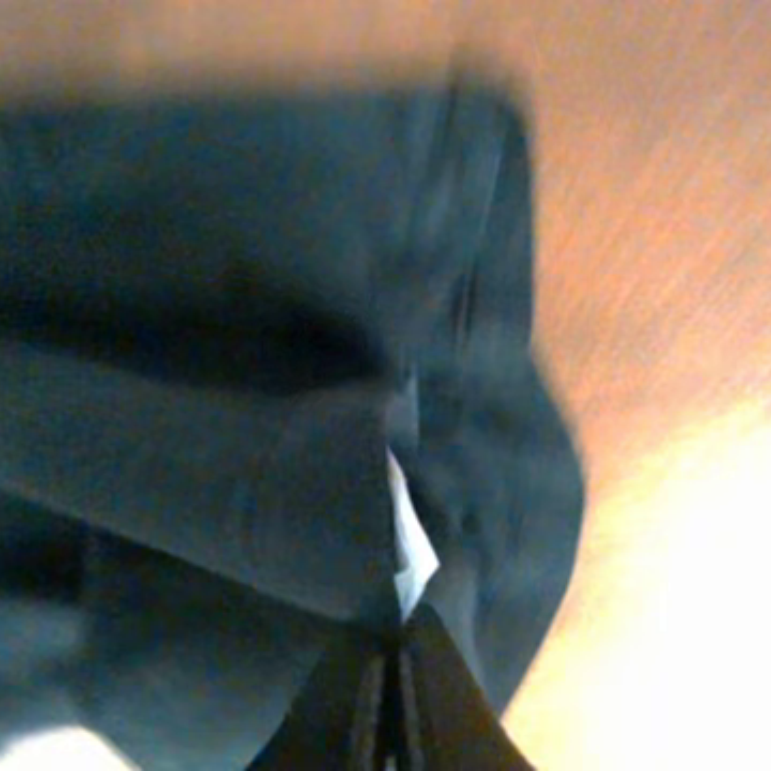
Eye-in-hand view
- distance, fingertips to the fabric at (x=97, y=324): 0.217 meters.
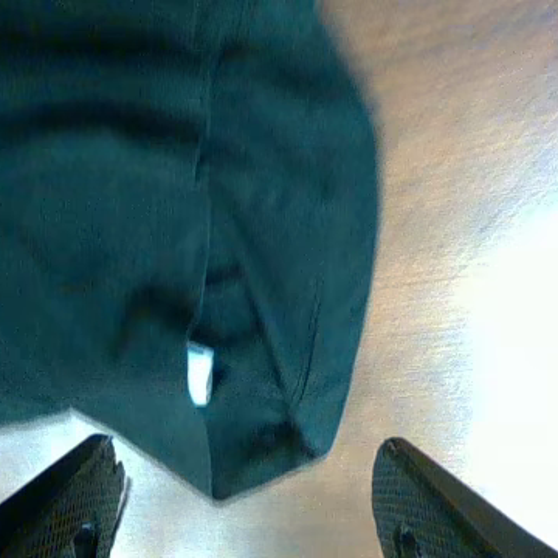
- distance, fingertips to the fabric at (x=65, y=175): 0.172 meters.
